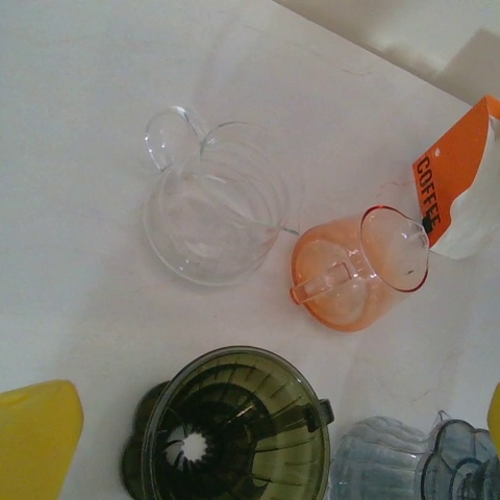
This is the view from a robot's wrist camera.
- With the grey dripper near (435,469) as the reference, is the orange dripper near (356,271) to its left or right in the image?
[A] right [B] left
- B
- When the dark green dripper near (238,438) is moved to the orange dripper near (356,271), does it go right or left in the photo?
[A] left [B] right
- B
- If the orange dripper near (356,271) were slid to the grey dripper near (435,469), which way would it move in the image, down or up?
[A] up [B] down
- B
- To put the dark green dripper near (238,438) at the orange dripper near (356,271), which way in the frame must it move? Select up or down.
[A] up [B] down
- A
